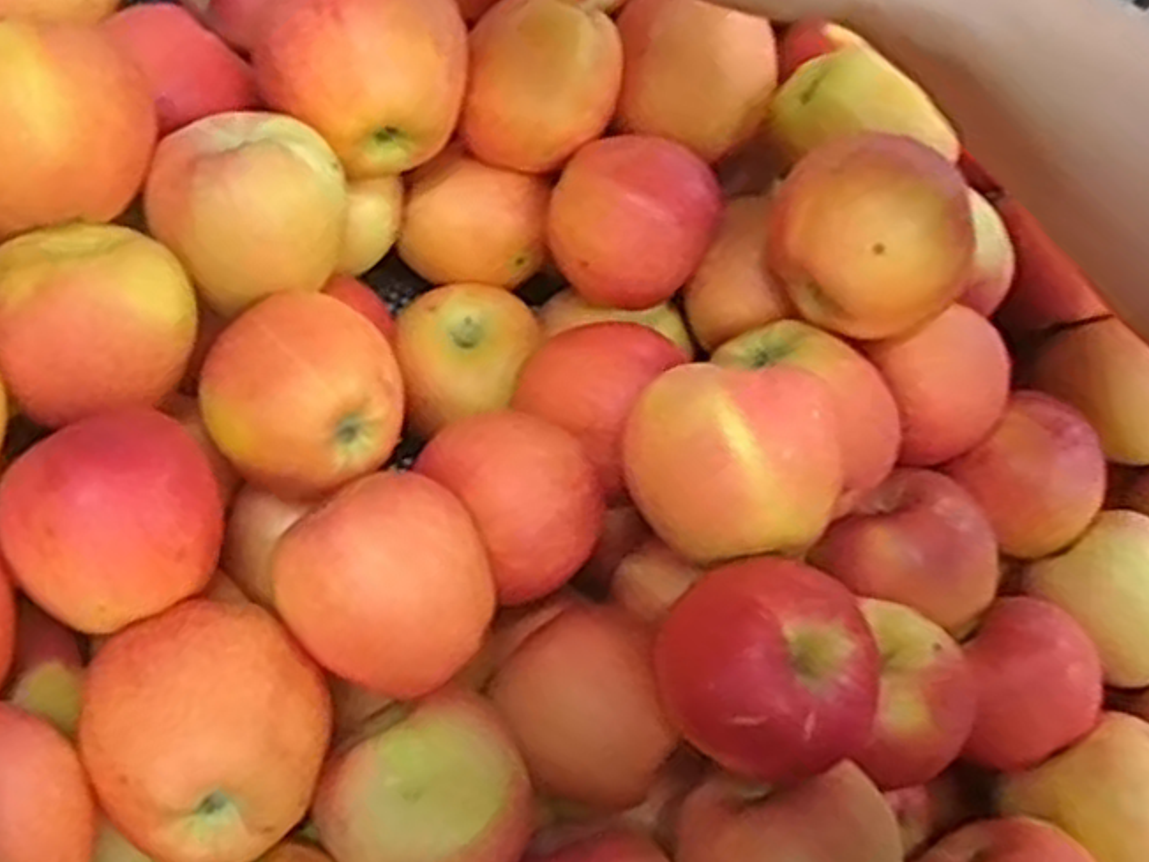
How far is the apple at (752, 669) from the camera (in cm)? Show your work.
Endpoints: (652, 669), (880, 669)
True span: about 7.2 cm
Span in the image = 880 - 652 = 228 px
Focal length: about 1130 px
Distance = focal length * true span / span in the image = 1130 * 7.2 / 228 = 35.7 cm
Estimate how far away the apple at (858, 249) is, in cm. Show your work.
Endpoints: (870, 132), (870, 341)
True span: about 7.7 cm
Span in the image = 341 - 132 = 209 px
Distance = focal length * true span / span in the image = 1130 * 7.7 / 209 = 41.6 cm
